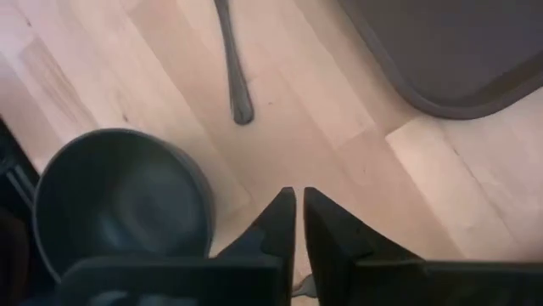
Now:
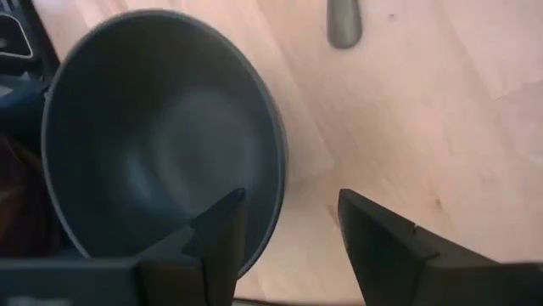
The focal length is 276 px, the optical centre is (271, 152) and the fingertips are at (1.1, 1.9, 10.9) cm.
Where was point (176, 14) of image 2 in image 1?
[129, 131]
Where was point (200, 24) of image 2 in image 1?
[144, 134]
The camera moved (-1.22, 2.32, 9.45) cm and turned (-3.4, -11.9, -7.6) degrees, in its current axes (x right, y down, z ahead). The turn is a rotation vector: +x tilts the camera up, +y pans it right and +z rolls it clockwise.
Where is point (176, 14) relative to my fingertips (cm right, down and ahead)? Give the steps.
In image 1: (129, 131)
Lens distortion: small
Corrected for the turn = (129, 131) rotated by (3.4, 11.9, 7.6) degrees = (199, 103)
Parallax in y = 103 - 14 = 89 px
Pixels from centre = 103 - 152 = -49 px
Depth = (focal length × move down - pixels from centre × move ahead) / parallax = (276 × 2.32 - (-49) × 9.45) / 89 = (640.32 - (-463.05)) / 89 = 1103.37 / 89 = 12.4 cm
Right of the camera = (x - centre x) × depth / focal length = (176 - 271) × 12.4 / 276 = -4.3 cm
Down from the camera = (y - centre y) × depth / focal length = (14 - 152) × 12.4 / 276 = -6.2 cm
From the fingertips = (right, down, depth) - fingertips = (-4.3, -6.2, 12.4) - (1.1, 1.9, 10.9) = (-5.4, -8.1, 1.5) cm
Between the fingers? no
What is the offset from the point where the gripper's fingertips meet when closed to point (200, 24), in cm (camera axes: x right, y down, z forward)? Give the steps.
In image 1: (144, 134)
Lens distortion: small
Corrected for the turn = (144, 134) rotated by (3.4, 11.9, 7.6) degrees = (212, 107)
Parallax in y = 107 - 24 = 83 px
Pixels from centre = 107 - 152 = -45 px
Depth = (focal length × move down - pixels from centre × move ahead) / parallax = (276 × 2.32 - (-45) × 9.45) / 83 = (640.32 - (-425.25)) / 83 = 1065.57 / 83 = 12.8 cm
Right of the camera = (x - centre x) × depth / focal length = (200 - 271) × 12.8 / 276 = -3.3 cm
Down from the camera = (y - centre y) × depth / focal length = (24 - 152) × 12.8 / 276 = -5.9 cm
From the fingertips = (right, down, depth) - fingertips = (-3.3, -5.9, 12.8) - (1.1, 1.9, 10.9) = (-4.4, -7.8, 1.9) cm
Between the fingers? no
